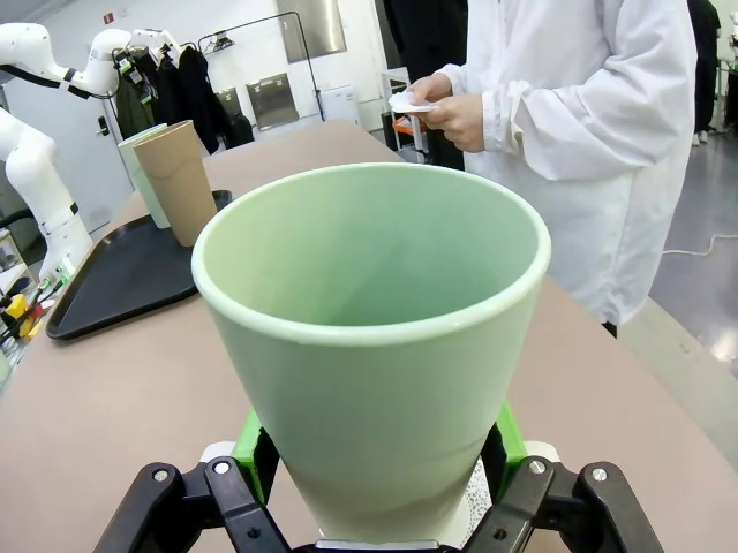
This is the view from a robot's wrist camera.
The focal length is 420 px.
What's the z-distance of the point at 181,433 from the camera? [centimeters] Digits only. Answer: 26.6
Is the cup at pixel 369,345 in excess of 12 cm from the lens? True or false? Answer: false
